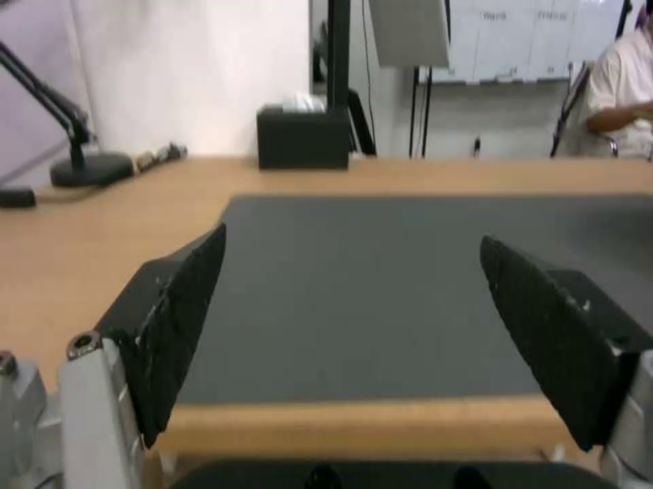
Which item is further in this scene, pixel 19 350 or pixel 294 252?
pixel 294 252

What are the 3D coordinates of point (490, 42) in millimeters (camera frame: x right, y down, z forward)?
(1349, -1268, 2687)

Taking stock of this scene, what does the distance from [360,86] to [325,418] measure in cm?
296.0

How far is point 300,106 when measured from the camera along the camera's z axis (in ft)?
2.50

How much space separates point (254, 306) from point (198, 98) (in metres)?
0.63

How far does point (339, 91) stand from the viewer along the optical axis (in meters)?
0.97

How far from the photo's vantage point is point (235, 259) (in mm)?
433

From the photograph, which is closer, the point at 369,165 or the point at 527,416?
the point at 527,416

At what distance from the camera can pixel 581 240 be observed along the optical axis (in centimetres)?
47.9

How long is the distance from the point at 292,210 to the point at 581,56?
130.33 inches

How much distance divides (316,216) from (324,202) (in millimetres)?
55

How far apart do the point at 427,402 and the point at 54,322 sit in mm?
370

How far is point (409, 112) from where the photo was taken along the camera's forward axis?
303.1 centimetres

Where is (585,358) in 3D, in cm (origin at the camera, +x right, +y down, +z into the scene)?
(6.4, 2.1, 8.1)

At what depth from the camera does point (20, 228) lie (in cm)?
51.3

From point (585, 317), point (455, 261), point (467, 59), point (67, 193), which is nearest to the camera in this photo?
point (585, 317)

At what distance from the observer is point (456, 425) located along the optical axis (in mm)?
254

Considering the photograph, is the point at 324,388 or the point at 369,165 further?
the point at 369,165

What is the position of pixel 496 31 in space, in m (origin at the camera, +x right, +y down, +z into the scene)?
(1.396, -1.327, 2.667)

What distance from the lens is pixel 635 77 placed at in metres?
1.74

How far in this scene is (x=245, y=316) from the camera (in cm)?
34.2

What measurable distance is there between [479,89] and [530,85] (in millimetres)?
458

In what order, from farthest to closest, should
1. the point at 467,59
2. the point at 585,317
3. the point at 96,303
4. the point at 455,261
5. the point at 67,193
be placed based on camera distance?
1. the point at 467,59
2. the point at 67,193
3. the point at 455,261
4. the point at 96,303
5. the point at 585,317
